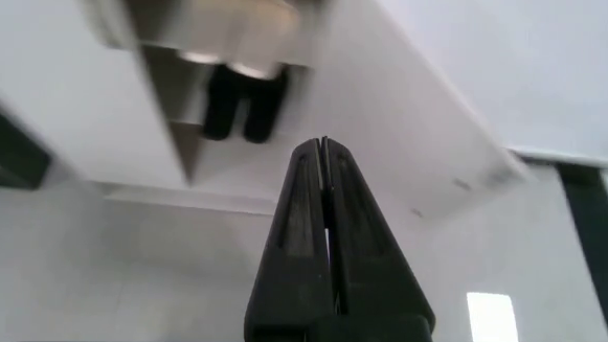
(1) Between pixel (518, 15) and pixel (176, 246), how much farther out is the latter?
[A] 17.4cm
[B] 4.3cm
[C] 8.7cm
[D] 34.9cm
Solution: D
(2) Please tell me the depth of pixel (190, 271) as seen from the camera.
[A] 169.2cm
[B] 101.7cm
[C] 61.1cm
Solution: B
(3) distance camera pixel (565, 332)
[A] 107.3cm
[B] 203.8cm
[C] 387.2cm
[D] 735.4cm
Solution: A
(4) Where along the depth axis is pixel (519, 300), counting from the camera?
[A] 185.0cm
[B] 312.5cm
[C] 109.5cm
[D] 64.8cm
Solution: C
